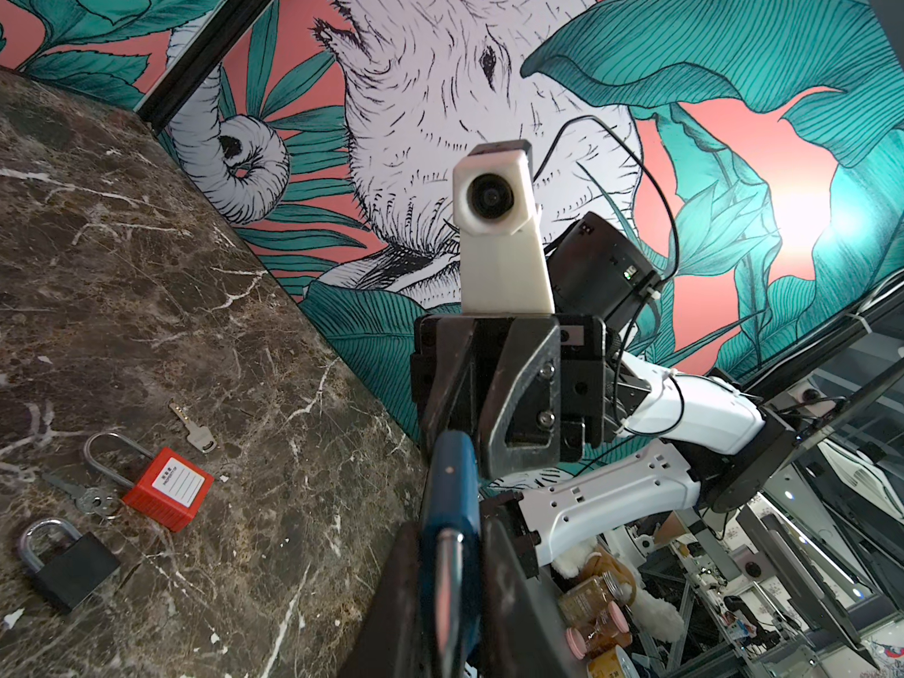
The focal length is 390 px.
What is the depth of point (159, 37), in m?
0.582
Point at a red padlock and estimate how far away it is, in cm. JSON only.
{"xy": [169, 491], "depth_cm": 28.6}
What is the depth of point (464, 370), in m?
0.164
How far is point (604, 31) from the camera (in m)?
0.603
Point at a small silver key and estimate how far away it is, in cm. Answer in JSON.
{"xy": [200, 438], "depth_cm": 35.3}
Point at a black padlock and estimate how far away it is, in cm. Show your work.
Location: (65, 580)
Edges: (29, 526), (93, 590)
Size in pixels = √((93 - 29)² + (590 - 526)²) = 91 px
True size ≈ 5.1 cm
Distance from the camera = focal length × true size / size in pixels = 390 × 5.1 / 91 = 21.9 cm
